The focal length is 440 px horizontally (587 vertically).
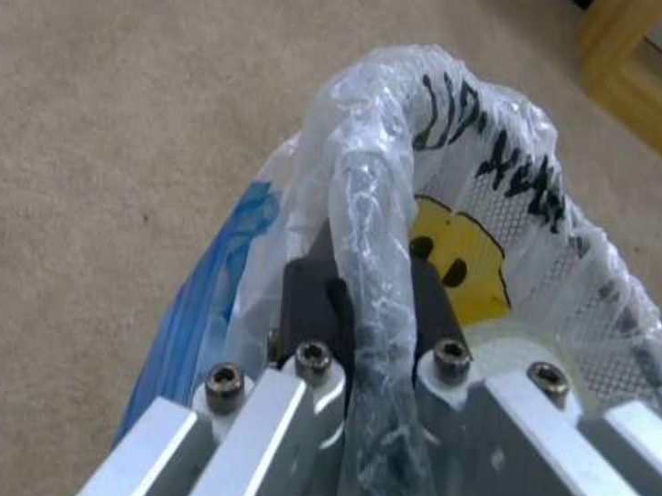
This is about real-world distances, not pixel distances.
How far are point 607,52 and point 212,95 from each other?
3.857 feet

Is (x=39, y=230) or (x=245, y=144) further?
(x=245, y=144)

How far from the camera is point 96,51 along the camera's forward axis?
1.816 ft

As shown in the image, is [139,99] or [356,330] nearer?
[356,330]

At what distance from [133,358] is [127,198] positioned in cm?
14.7

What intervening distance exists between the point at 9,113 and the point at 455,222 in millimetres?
492

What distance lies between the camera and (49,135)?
46.8 centimetres

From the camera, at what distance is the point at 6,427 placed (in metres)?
0.334

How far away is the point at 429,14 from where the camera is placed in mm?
1053

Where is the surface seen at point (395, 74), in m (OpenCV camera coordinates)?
(0.023, -0.047, 0.159)

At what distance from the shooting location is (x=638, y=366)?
20.4 centimetres

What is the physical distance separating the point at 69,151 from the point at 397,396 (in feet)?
1.606

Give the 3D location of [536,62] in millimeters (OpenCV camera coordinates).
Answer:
(555, -379, 1206)

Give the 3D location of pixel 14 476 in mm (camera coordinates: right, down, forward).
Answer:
(-246, 133, 322)

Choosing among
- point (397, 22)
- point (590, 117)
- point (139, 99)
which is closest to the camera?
point (139, 99)

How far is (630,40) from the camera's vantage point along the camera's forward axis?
1.174m

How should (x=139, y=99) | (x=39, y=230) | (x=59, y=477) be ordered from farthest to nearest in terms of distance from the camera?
1. (x=139, y=99)
2. (x=39, y=230)
3. (x=59, y=477)

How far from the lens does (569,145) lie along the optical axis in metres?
1.038

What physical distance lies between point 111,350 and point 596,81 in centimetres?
133.6

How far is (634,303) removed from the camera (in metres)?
0.208

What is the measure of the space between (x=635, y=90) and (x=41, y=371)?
140.8cm

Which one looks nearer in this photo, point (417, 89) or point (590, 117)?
point (417, 89)

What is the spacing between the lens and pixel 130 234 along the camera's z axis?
0.457 metres
